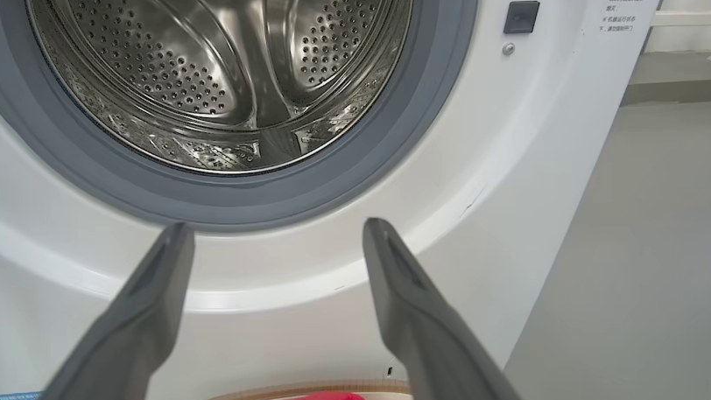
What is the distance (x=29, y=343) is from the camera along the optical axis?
13.96 inches

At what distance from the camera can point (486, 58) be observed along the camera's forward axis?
0.32 m

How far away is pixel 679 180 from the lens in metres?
1.24

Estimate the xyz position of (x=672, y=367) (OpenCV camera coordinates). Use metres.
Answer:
(0.494, 0.262, 0.724)

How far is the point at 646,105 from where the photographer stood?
1.42m

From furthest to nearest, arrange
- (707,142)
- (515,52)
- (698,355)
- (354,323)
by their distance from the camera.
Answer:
(707,142), (698,355), (354,323), (515,52)

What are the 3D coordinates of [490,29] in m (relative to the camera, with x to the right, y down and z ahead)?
(0.095, -0.121, 0.311)

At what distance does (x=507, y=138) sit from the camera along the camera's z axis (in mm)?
361

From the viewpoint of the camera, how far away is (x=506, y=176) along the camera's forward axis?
38.1 cm

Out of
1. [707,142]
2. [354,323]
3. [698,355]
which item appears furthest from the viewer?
[707,142]

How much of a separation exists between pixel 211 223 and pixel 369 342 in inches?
8.94

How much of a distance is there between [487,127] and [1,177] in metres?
0.38

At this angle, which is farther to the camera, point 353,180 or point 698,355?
point 698,355

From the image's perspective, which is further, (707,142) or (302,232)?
(707,142)

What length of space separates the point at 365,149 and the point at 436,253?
124 millimetres

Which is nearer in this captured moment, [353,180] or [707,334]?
[353,180]

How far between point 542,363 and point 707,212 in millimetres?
759

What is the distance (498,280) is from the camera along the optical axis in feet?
1.43

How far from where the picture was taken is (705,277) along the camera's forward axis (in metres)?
0.92

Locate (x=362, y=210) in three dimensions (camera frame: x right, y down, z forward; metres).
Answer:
(0.006, 0.010, 0.393)

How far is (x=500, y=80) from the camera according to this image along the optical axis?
0.33 meters

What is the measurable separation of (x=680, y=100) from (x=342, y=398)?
5.194 feet

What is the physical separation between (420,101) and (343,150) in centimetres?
7.7
